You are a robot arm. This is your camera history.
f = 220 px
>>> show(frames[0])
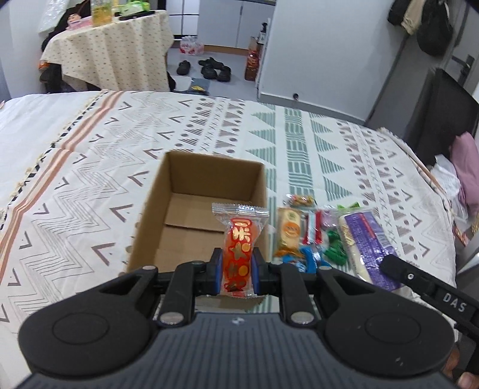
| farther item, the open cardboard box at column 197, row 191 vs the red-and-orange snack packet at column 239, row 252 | the open cardboard box |
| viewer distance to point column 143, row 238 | 25.2 cm |
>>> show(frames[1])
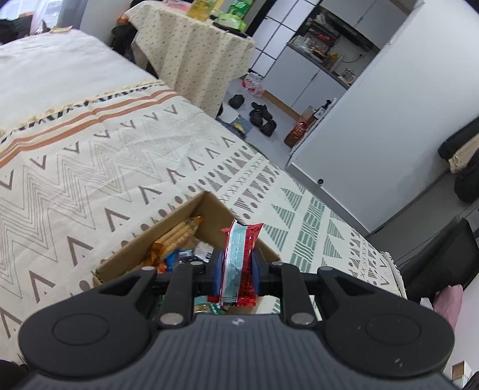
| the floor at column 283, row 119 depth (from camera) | 232.9 cm |
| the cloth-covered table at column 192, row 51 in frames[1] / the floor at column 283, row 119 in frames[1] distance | 182.9 cm |
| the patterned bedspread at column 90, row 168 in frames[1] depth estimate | 34.3 cm |
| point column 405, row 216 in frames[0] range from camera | 42.8 cm |
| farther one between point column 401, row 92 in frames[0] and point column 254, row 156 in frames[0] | point column 401, row 92 in frames[0] |
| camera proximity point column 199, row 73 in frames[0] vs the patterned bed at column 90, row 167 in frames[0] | the patterned bed at column 90, row 167 in frames[0] |
